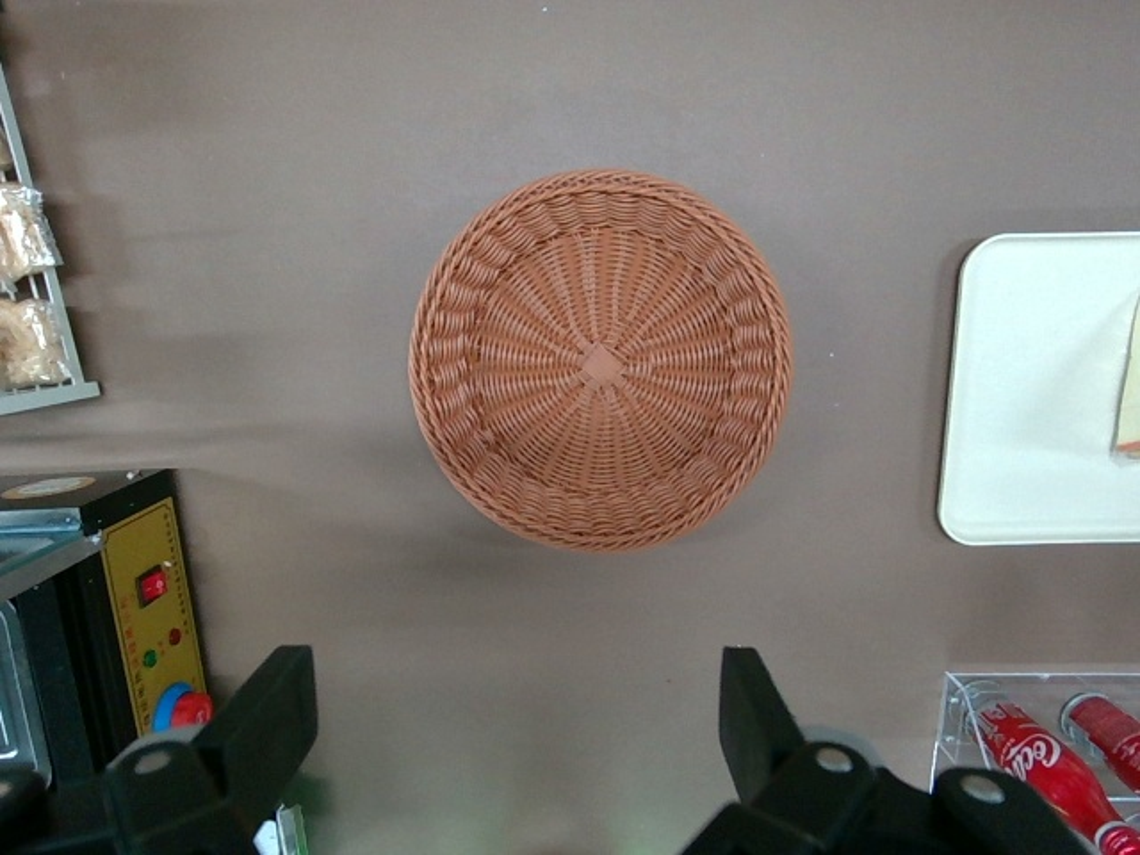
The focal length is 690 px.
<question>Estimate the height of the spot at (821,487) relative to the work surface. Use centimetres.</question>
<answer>Relative to the work surface, the height of the spot at (821,487) is 0.0 centimeters.</answer>
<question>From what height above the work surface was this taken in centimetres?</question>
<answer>The lens's height over the work surface is 58.6 centimeters.</answer>
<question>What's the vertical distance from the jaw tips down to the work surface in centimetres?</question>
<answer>The tool tip's height over the work surface is 43.6 centimeters.</answer>
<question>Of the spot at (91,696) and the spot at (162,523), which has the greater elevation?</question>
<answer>The one that's higher is the spot at (91,696).</answer>
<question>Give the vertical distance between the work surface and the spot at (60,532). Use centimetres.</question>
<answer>Measured up from the work surface, the spot at (60,532) is at 12.1 centimeters.</answer>
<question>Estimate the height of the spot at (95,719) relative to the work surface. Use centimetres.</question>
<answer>The spot at (95,719) is 12.7 centimeters above the work surface.</answer>
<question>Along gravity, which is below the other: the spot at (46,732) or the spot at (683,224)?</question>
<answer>The one that's lower is the spot at (683,224).</answer>
